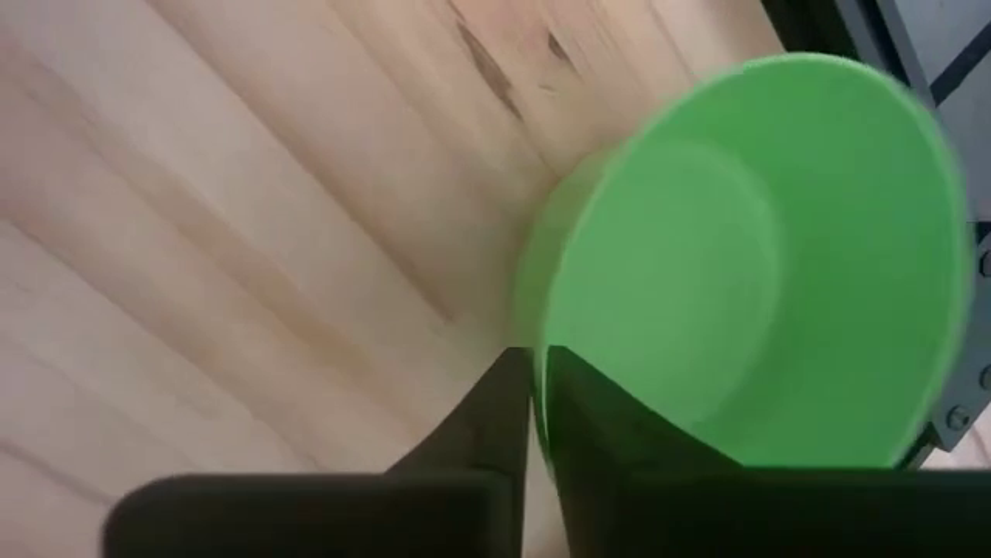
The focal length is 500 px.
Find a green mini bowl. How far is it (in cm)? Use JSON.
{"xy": [744, 264], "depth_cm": 15.7}
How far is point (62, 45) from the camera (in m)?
0.098
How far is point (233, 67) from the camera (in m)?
0.108
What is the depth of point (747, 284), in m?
0.159
